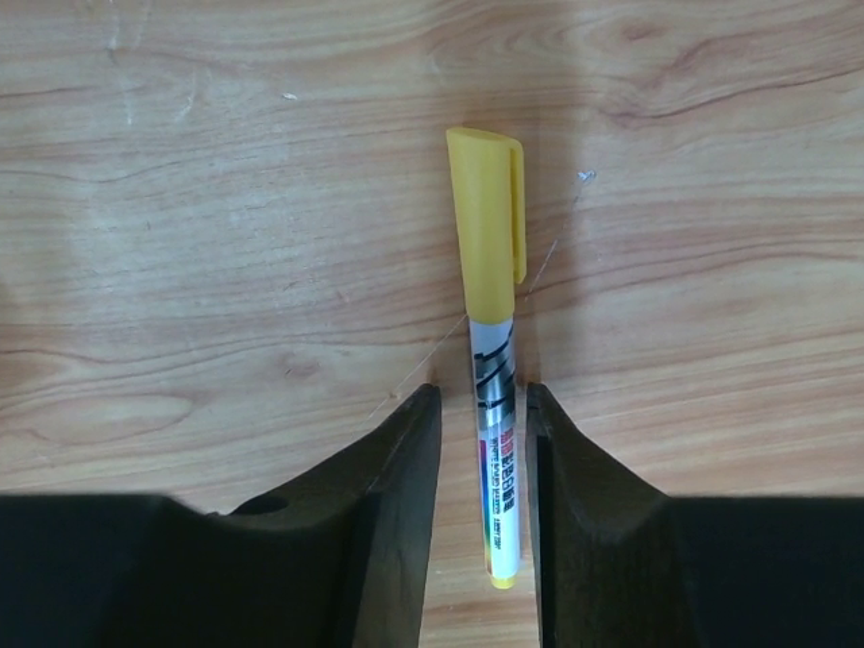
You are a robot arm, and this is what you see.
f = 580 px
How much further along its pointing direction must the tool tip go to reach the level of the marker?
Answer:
1.4cm
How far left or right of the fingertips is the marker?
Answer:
right by 0.2cm
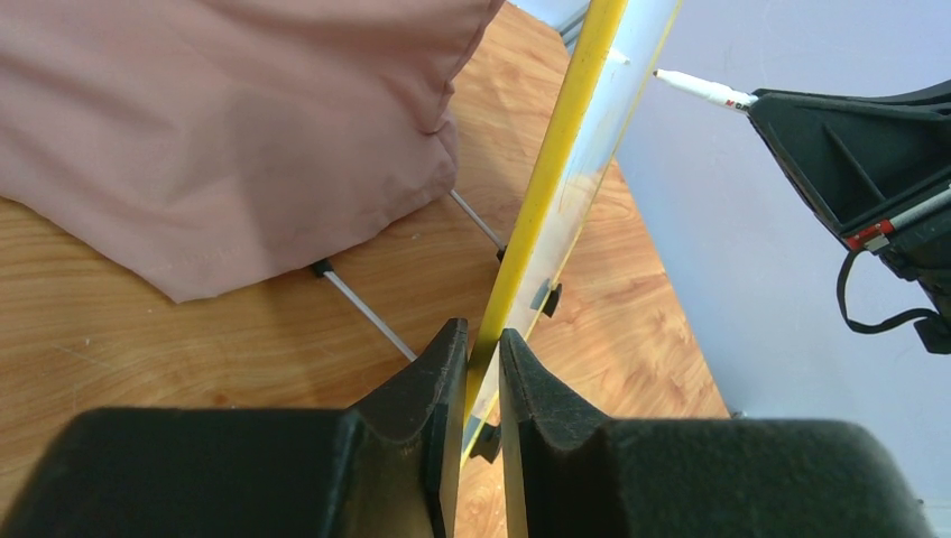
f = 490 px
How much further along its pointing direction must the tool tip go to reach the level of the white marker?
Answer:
15.0cm
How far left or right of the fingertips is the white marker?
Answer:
right by 11.2cm
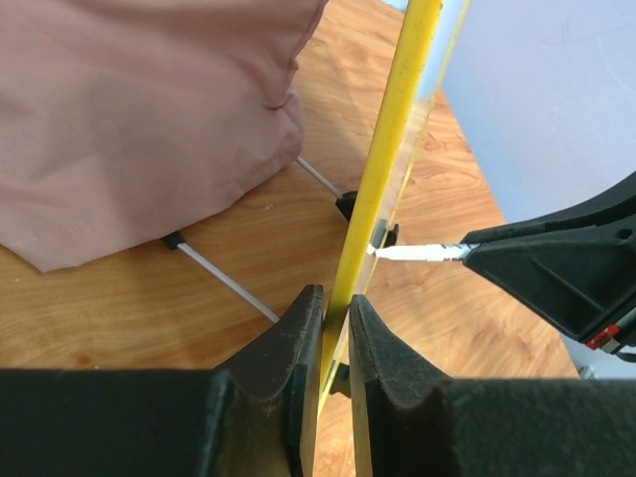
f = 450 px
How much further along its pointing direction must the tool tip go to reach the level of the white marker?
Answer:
8.0cm
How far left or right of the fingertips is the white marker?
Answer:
right by 5.8cm
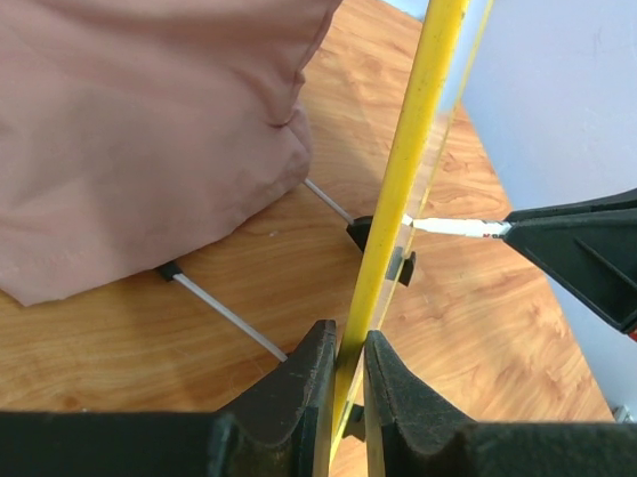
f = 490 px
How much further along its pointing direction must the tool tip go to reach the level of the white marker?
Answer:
11.5cm
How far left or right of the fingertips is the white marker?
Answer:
right by 6.0cm
